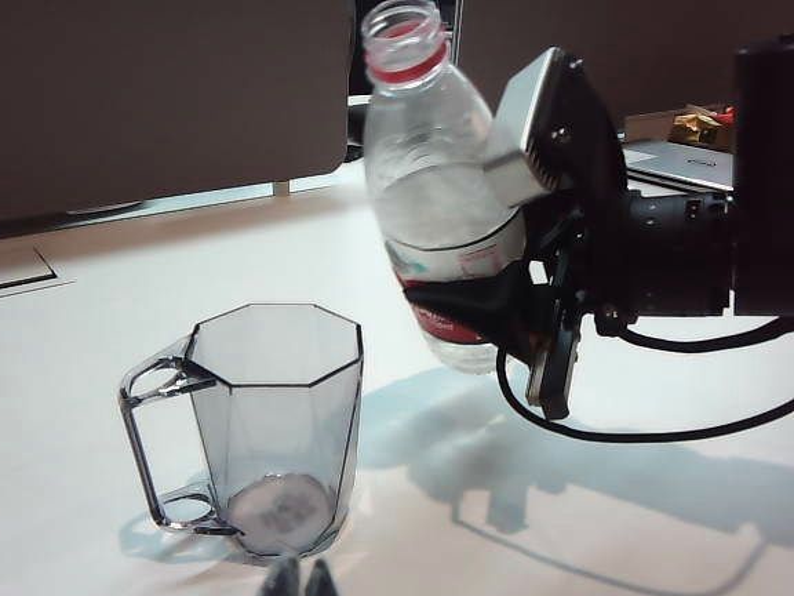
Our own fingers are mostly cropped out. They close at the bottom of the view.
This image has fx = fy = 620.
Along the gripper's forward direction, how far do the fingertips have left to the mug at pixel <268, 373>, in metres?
0.204 metres
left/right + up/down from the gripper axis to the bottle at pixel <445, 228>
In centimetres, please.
4.6 centimetres to the right / 2.1 centimetres down
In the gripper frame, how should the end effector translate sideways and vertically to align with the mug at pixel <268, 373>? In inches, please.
1.7 inches to the left / 3.7 inches down
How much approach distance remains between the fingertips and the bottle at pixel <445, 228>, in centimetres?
21.8 centimetres
